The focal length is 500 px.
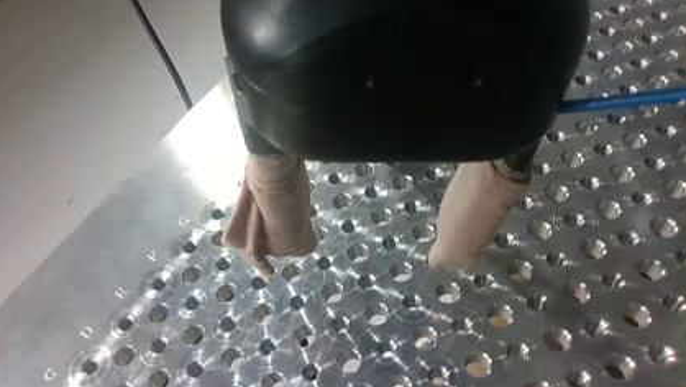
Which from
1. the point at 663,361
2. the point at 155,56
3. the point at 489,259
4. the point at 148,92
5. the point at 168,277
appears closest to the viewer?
the point at 663,361

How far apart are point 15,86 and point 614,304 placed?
73.23 inches

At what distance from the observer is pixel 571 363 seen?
0.162 meters

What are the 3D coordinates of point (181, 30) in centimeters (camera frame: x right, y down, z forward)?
(-47.6, -48.0, 149.6)

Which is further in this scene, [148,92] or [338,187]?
[148,92]

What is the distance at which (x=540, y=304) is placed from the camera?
0.177m

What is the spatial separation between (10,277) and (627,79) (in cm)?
127.5

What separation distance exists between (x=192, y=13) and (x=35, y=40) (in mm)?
655

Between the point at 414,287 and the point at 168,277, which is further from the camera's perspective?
the point at 168,277

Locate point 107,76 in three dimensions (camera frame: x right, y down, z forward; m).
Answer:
(-0.714, -0.356, 1.540)

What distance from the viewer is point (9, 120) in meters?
1.492

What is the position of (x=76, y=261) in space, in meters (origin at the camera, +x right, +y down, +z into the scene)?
(-0.121, 0.031, 0.228)

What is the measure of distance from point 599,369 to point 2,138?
1.673 metres

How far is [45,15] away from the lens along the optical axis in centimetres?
186.6

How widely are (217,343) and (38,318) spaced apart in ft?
0.275

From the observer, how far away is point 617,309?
0.170m

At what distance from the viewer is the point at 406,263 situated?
0.197m

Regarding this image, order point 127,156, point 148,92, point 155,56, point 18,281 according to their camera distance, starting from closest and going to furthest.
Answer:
point 18,281
point 127,156
point 148,92
point 155,56

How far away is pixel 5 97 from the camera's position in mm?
1571

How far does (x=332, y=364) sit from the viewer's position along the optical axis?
177 millimetres

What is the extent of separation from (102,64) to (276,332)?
1.636 m

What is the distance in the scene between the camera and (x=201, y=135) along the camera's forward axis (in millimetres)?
266
